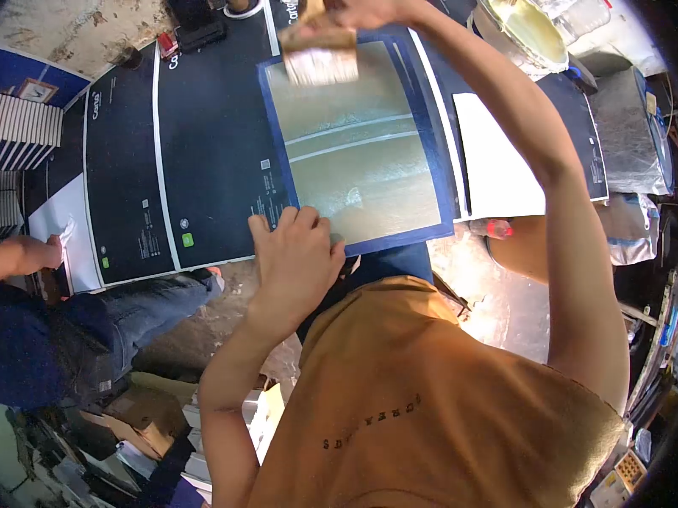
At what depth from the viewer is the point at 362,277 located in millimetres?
508

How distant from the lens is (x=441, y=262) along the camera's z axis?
4.217 feet

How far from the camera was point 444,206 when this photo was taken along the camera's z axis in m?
0.332

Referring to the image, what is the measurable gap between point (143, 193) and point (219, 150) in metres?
0.209

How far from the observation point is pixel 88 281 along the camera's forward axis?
0.469m

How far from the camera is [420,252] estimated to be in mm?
528

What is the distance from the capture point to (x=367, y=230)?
12.95 inches

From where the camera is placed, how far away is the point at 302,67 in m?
0.281

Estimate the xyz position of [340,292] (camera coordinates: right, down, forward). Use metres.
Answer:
(0.003, 0.075, 0.508)

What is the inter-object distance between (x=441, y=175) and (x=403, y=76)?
15.5 centimetres

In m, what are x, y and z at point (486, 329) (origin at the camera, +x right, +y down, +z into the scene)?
(0.950, 0.477, 1.418)

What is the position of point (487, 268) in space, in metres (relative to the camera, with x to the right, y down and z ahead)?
(0.851, 0.082, 1.308)

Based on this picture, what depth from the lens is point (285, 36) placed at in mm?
225

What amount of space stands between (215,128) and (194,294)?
0.758 meters

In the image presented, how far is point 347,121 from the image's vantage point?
12.55 inches

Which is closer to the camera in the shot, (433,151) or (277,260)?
(277,260)

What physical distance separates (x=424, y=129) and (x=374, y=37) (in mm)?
170

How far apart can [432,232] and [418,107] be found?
0.180m

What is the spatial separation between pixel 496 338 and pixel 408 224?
1.605 metres
